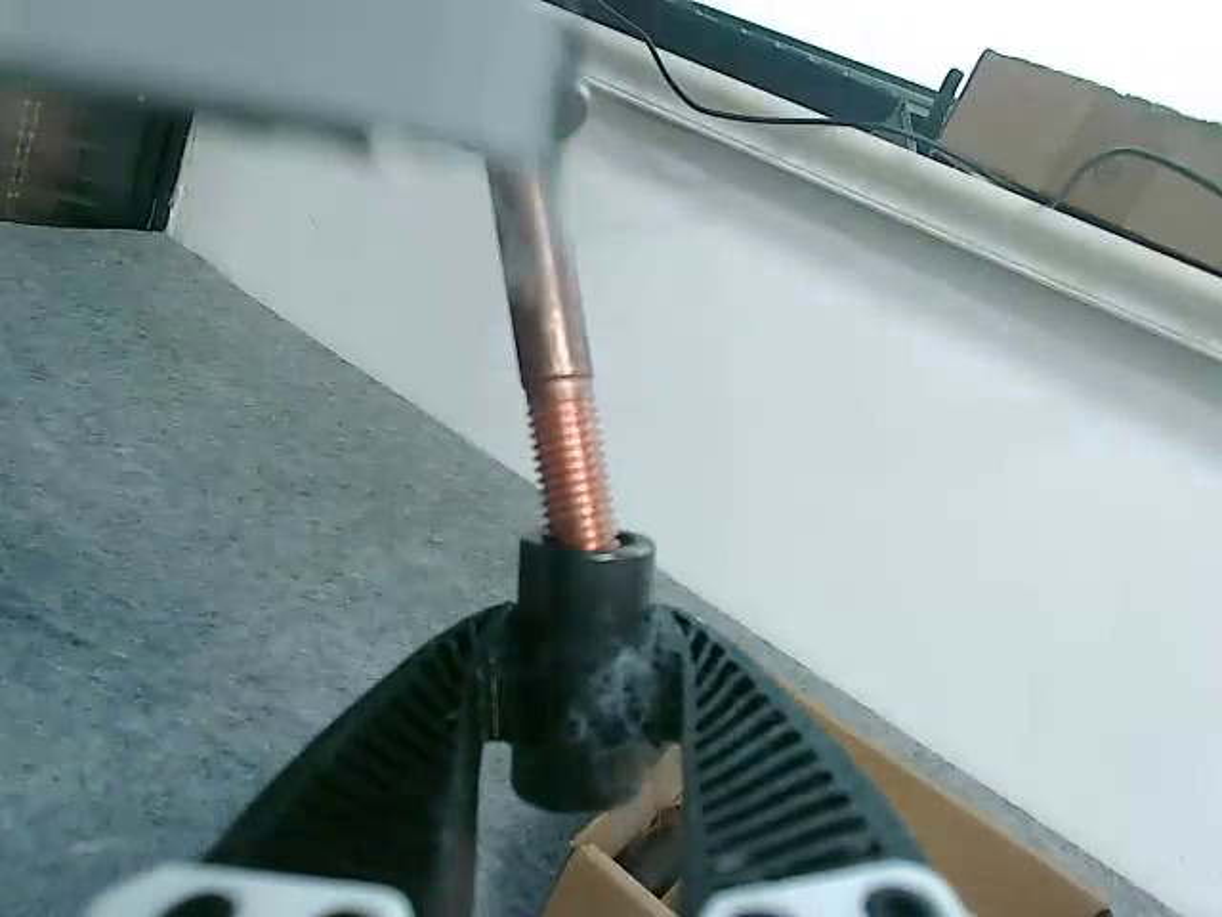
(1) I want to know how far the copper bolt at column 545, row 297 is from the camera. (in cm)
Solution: About 11.4 cm.
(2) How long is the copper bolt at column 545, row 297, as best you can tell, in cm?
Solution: About 5.2 cm.
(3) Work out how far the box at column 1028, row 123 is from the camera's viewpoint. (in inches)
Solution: About 16.2 in.
